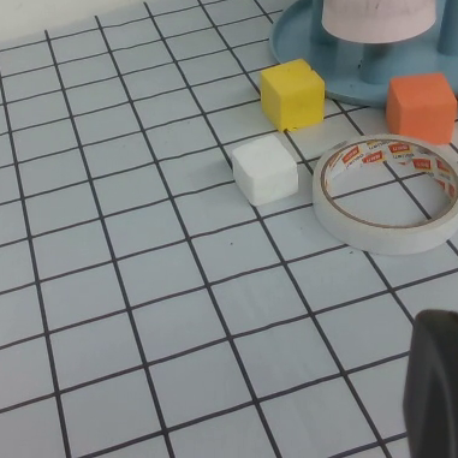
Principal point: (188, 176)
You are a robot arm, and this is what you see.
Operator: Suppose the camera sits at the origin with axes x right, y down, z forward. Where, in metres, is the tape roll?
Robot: (0.110, 0.036, 0.421)
